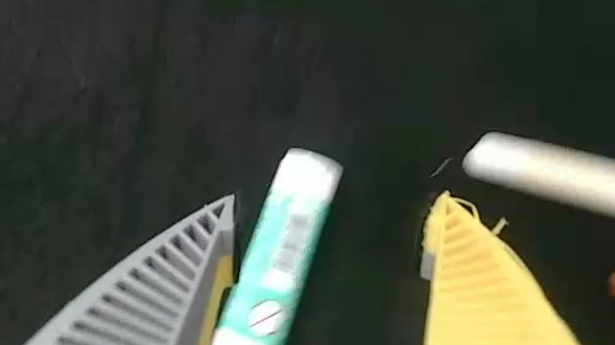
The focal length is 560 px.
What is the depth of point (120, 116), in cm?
21.3
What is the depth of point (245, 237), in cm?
19.9
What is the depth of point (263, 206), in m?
0.202
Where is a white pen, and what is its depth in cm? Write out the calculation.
Pixel: (571, 175)
Opposite edges: (567, 203), (584, 152)
Size in the image = √((584 - 567)² + (203 - 152)²) = 54 px
Actual size ≈ 1.9 cm
Depth = focal length · actual size / size in the image = 560 · 1.9 / 54 = 19.7 cm
